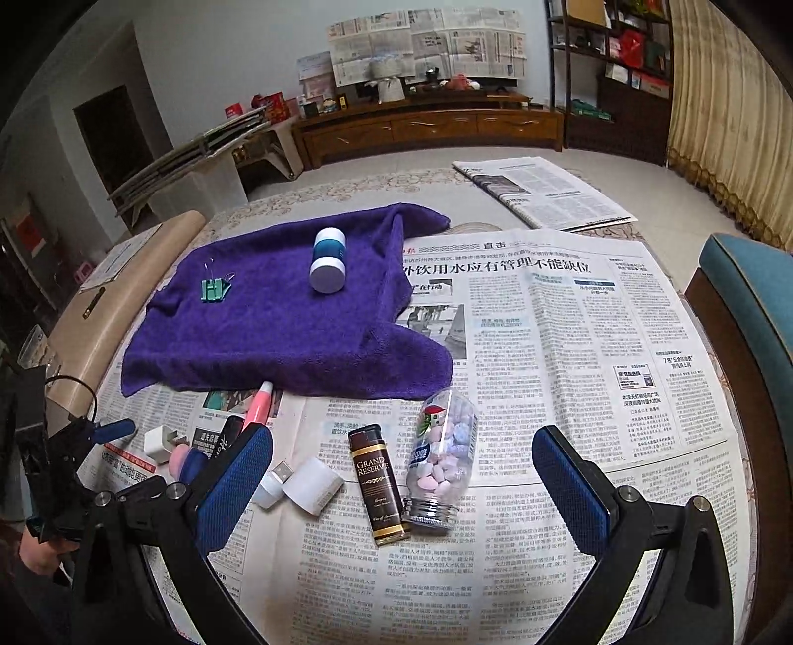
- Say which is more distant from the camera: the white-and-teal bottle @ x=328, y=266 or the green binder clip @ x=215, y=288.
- The green binder clip.
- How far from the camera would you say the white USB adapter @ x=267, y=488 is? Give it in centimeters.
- 16.7 cm.
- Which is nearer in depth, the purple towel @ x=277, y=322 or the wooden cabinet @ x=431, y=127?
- The purple towel.
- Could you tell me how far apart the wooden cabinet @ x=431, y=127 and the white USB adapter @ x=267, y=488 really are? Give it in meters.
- 2.097 m.
